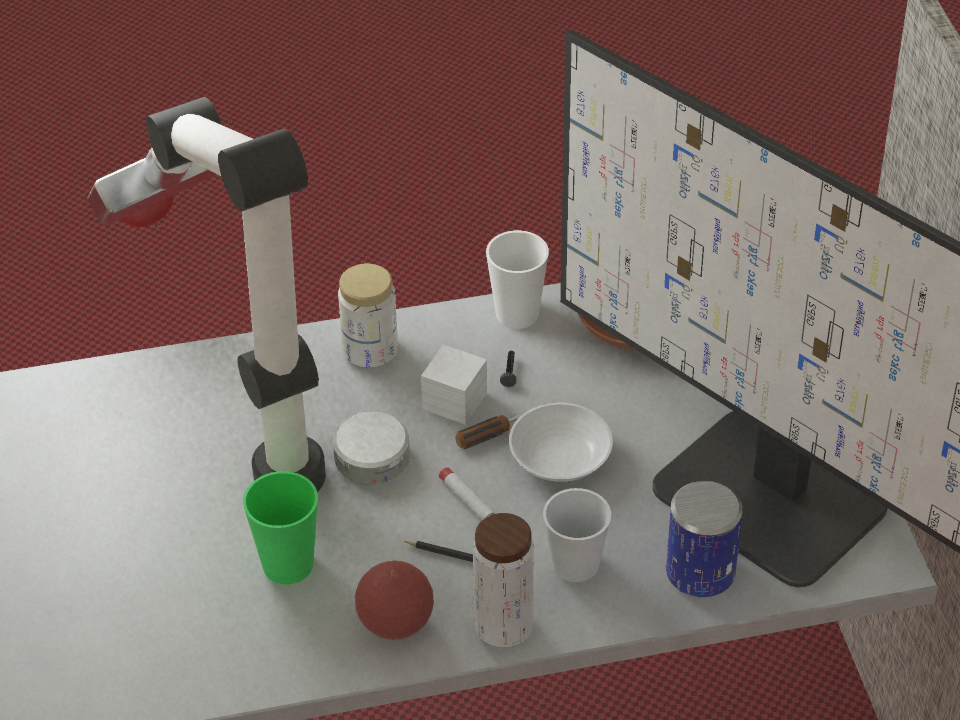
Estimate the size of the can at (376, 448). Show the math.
Actual size: about 8.4 cm
Endpoints: (333, 448), (409, 448)
Size in the image = 409 - 333 = 76 px
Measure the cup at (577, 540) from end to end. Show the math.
Actual size: about 9.9 cm
Endpoints: (577, 488), (577, 581)
Size in the image = 581 - 488 = 93 px
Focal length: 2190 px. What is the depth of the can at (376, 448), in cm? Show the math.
Depth = focal length * actual size / size in the image = 2190 * 8.4 / 76 = 242.1 cm
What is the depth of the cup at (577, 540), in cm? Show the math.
Depth = focal length * actual size / size in the image = 2190 * 9.9 / 93 = 233.1 cm
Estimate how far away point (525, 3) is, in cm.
420.6
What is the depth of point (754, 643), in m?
3.129
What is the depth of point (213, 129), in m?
2.227
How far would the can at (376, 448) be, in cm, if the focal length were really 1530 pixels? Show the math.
Depth = focal length * actual size / size in the image = 1530 * 8.4 / 76 = 169.1 cm
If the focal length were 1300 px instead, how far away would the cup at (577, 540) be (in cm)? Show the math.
Depth = focal length * actual size / size in the image = 1300 * 9.9 / 93 = 138.4 cm
